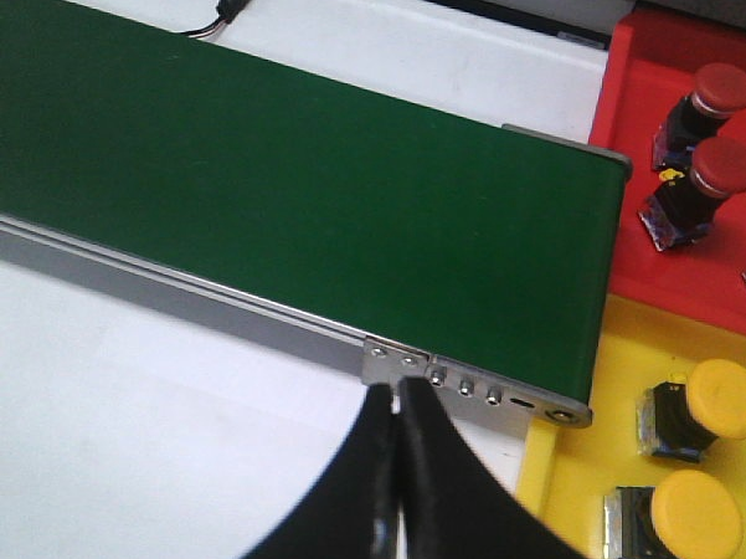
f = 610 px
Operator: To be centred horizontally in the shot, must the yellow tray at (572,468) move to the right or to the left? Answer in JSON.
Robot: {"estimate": "left"}
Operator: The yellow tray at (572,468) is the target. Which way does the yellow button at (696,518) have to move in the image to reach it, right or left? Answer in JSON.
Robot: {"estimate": "left"}
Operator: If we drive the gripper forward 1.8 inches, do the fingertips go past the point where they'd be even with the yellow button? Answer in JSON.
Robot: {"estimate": false}
